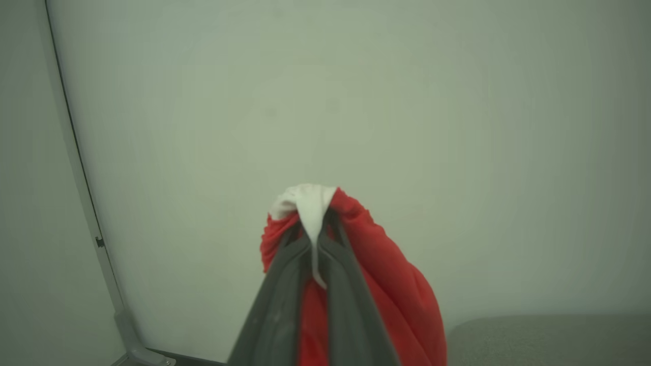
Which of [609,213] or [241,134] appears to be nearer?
[609,213]

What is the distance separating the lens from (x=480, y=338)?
1.379 feet

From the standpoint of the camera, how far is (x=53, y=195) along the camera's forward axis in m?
0.681

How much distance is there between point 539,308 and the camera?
1.568ft

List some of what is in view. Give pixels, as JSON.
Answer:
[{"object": "cloth", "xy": [309, 208]}]

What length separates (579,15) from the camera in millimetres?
342

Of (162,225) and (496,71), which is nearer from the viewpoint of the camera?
(496,71)

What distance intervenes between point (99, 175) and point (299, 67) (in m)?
0.736

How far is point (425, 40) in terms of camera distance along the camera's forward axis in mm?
414

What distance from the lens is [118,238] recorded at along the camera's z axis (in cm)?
81.6

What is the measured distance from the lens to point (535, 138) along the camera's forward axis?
0.412 m

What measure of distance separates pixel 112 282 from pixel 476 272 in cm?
107.8

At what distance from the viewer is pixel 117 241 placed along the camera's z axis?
821mm

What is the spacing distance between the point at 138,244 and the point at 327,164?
0.701 metres

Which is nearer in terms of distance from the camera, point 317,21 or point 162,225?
point 317,21

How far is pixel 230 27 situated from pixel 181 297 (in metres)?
0.776

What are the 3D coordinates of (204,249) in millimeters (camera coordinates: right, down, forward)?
(-357, 139, 719)

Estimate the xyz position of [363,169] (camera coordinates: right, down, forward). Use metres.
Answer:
(0.073, -0.066, 0.519)
